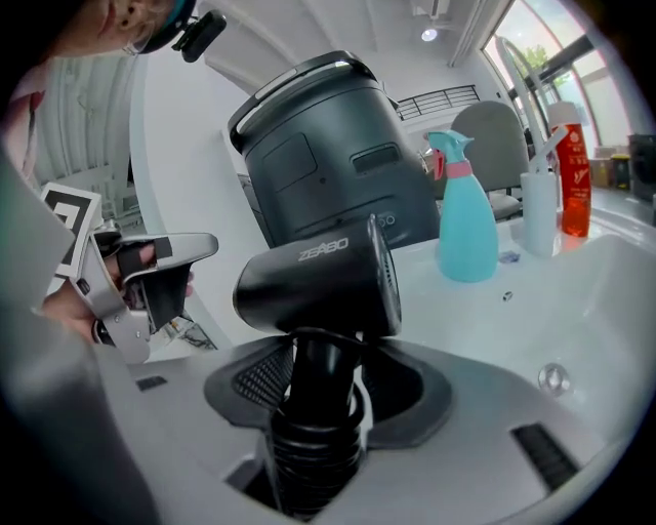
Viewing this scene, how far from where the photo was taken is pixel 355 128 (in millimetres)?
313

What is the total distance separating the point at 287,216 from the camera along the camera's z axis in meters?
0.444

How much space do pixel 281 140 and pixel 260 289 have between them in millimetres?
451

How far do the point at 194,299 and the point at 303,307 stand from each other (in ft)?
1.089

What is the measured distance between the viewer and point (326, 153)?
1.139 ft

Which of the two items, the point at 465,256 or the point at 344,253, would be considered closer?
the point at 344,253

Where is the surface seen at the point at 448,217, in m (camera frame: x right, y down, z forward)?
(0.154, -0.055, 0.165)

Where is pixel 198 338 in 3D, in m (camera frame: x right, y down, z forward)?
(-0.362, 0.218, 0.328)

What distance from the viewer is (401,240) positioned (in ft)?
1.267

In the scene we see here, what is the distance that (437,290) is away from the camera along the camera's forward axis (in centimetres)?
18.2

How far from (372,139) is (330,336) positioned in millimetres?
427

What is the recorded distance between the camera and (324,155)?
0.350m

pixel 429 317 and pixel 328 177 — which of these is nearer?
pixel 429 317

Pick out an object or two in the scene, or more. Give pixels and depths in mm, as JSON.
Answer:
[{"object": "hair dryer", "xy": [318, 275], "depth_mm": 84}]

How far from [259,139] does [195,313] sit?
0.523 m

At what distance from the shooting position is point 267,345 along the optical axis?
0.084 m

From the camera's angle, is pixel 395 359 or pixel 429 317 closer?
pixel 395 359

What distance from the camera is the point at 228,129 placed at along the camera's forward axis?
1.106 ft
